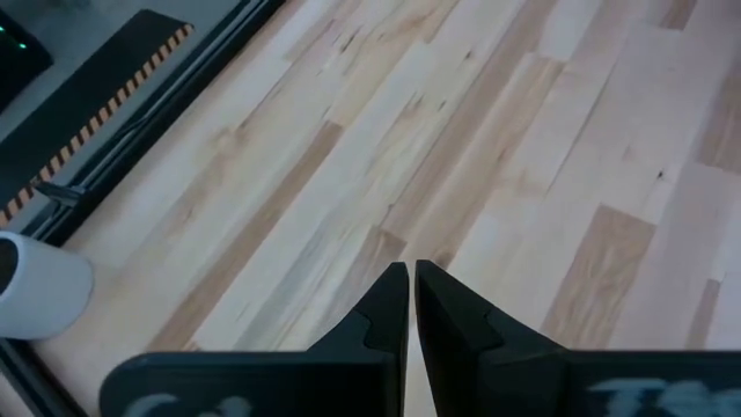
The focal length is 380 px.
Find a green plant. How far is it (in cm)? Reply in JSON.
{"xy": [42, 284], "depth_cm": 35.9}
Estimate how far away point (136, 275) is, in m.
0.404
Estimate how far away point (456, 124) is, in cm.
39.9
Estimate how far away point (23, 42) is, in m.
2.201
